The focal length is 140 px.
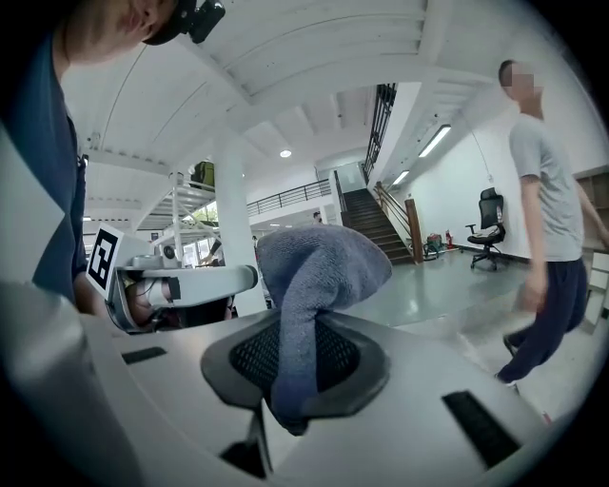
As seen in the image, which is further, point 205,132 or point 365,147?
point 365,147

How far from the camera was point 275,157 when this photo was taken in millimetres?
7347

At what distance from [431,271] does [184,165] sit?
4282 mm

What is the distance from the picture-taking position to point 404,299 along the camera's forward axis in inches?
55.52

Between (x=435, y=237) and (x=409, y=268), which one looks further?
(x=435, y=237)

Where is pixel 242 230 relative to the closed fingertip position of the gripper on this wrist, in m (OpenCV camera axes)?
(-0.631, -0.149, 1.308)

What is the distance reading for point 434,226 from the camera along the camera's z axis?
3.355 m

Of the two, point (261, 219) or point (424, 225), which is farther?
point (261, 219)

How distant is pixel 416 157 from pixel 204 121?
4.830 meters

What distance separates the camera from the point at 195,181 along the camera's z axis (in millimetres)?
1201

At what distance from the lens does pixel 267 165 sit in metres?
7.602

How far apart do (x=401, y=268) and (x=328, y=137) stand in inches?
281.29

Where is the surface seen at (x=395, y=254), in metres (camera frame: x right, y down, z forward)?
(2.012, 0.320, 2.855)

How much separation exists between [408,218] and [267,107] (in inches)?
117.87

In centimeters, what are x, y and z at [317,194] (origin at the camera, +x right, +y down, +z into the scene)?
(69.1, -236.5, 726.0)

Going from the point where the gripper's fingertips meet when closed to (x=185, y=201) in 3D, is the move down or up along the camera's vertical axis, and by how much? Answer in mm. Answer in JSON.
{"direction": "up", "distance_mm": 512}

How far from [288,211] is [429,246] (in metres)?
6.232

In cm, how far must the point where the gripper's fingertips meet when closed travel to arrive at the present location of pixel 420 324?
151.4

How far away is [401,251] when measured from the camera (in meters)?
2.840

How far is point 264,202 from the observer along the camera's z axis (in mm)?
7880

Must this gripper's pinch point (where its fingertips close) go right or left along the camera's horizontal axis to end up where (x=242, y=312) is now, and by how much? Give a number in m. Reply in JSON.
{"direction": "left", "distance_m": 0.631}

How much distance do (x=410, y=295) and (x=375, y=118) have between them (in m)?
4.239

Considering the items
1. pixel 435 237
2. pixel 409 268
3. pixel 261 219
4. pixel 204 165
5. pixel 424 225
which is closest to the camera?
pixel 204 165

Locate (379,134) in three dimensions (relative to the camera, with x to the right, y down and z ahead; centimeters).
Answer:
(205.9, -289.3, 316.0)

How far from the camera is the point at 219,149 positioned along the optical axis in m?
1.318

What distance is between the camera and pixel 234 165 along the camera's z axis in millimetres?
1385

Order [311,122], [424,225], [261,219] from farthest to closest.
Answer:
[261,219], [311,122], [424,225]
